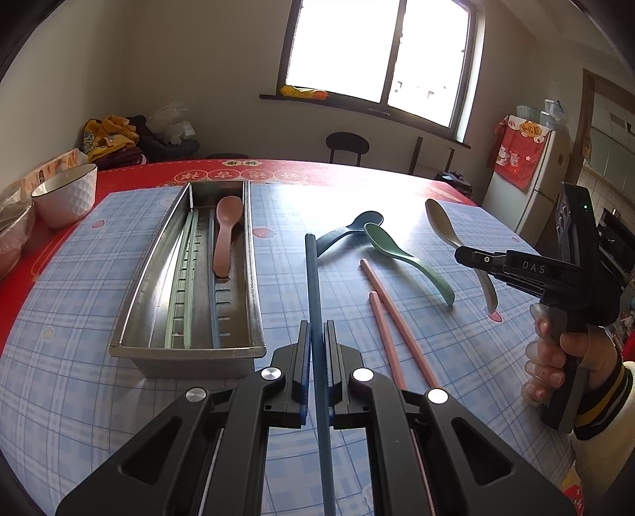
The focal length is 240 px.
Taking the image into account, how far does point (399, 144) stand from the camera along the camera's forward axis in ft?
4.53

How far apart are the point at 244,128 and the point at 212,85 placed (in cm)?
31.2

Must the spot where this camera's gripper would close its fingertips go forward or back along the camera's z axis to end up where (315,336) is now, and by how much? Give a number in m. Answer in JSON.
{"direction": "back", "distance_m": 0.019}

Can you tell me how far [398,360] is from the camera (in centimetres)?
17.1

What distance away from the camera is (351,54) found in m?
1.07

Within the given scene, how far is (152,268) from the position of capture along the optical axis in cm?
17.1

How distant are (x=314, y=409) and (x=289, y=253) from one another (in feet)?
0.57

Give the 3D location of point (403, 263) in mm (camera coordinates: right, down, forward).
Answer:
(109, 0, 292)

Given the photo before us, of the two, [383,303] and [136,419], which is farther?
[383,303]

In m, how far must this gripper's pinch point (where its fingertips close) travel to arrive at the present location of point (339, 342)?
0.06

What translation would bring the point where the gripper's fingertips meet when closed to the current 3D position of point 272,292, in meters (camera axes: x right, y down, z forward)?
(-0.039, -0.009, 0.088)

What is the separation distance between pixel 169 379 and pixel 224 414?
0.339ft

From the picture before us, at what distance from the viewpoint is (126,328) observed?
0.11 meters

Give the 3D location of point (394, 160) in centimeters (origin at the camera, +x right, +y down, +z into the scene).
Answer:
(51.8, -68.1, 144.4)

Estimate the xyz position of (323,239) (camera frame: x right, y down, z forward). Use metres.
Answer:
(0.009, -0.027, 0.273)

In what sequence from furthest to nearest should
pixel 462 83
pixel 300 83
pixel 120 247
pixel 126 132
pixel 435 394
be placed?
pixel 462 83 > pixel 300 83 > pixel 126 132 > pixel 120 247 > pixel 435 394

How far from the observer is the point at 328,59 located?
1.08m

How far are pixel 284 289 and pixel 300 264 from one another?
44 millimetres

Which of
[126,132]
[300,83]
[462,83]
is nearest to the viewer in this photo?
[126,132]

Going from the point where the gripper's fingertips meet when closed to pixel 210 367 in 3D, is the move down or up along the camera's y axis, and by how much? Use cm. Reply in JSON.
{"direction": "down", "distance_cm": 2.7}

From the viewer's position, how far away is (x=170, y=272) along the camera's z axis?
0.701 ft

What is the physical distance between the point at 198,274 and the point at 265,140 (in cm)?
118.3

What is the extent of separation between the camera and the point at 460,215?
1.656 ft

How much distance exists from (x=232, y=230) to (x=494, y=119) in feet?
7.22

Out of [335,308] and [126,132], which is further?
[126,132]

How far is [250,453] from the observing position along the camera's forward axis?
0.04m

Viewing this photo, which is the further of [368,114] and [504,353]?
[368,114]
